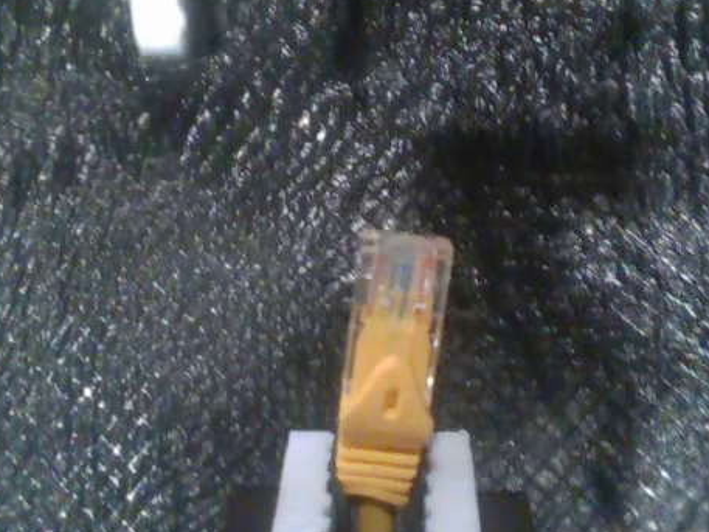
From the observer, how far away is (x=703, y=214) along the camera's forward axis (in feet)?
1.186

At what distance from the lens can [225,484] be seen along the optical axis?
39.0 centimetres

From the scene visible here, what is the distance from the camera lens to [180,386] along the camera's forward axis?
39.8 centimetres

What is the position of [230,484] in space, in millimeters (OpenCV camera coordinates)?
(-50, 89, 390)

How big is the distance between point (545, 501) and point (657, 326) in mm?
80

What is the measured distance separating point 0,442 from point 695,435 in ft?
0.940

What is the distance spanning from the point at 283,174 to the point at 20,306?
12.9 cm

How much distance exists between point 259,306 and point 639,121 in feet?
0.559

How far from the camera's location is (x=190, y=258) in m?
0.402

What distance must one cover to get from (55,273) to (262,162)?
0.339 ft

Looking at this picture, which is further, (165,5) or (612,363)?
(165,5)

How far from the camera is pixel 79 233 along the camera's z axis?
1.353ft

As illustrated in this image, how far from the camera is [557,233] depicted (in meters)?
0.372

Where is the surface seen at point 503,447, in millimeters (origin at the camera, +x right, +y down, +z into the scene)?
(58, 71, 369)

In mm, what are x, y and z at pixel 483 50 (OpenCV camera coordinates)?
(53, -88, 383)

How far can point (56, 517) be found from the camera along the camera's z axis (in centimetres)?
40.6

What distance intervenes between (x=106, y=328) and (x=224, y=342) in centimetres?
5.3

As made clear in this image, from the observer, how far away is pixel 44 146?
0.418 meters

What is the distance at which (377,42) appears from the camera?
39.1 centimetres
